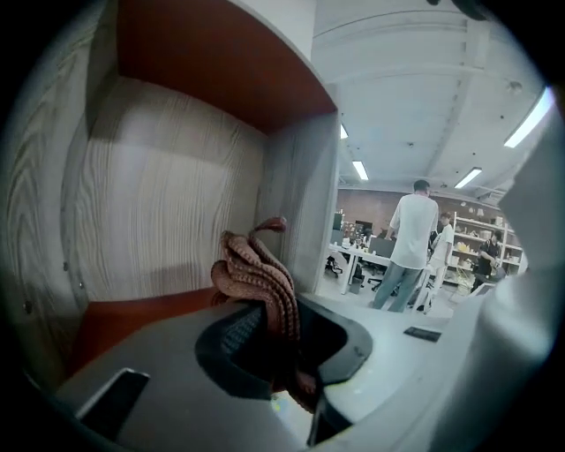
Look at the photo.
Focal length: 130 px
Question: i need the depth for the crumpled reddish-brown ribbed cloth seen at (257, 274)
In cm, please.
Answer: I'd say 8.6 centimeters.

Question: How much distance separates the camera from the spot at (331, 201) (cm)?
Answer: Roughly 13.8 centimeters from the viewpoint.

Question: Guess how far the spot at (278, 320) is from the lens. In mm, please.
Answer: I'd estimate 84 millimeters.

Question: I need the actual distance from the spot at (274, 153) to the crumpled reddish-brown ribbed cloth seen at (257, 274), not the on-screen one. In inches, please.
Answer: Somewhere around 7.4 inches.

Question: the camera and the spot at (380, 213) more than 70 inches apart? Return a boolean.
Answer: true

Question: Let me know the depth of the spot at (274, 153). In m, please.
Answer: Roughly 0.199 meters from the viewpoint.

